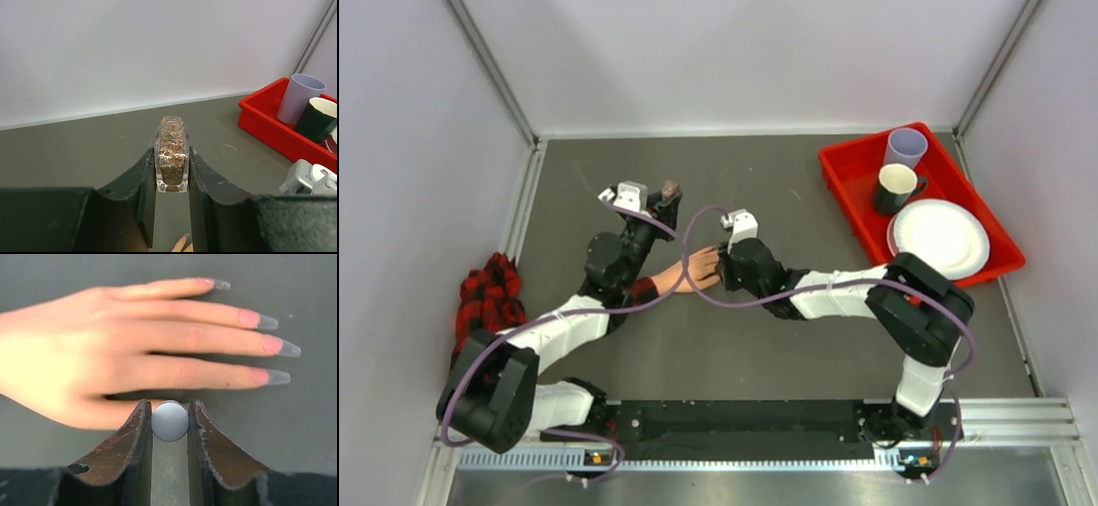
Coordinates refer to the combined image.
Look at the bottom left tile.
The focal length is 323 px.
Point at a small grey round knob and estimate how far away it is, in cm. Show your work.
Location: (169, 421)
Endpoints: (170, 401), (170, 441)
Size in the image = 441 − 401 = 40 px
Physical size ≈ 1.6 cm
Depth = focal length × physical size ÷ size in the image = 323 × 1.6 ÷ 40 = 12.9 cm
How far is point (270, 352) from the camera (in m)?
0.183
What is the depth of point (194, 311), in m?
0.188
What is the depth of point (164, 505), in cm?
18.8
